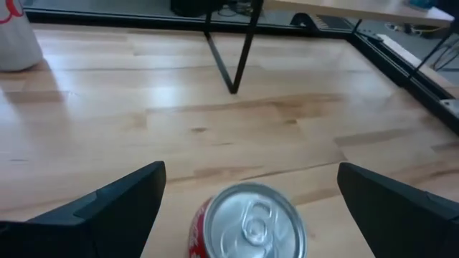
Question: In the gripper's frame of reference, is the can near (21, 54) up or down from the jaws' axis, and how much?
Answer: up 0.047 m

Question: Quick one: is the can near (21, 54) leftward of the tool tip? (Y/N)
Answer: Y

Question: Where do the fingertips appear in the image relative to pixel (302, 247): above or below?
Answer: above

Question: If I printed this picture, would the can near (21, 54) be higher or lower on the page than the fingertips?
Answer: higher

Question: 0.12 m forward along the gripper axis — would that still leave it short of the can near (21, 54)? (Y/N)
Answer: Y

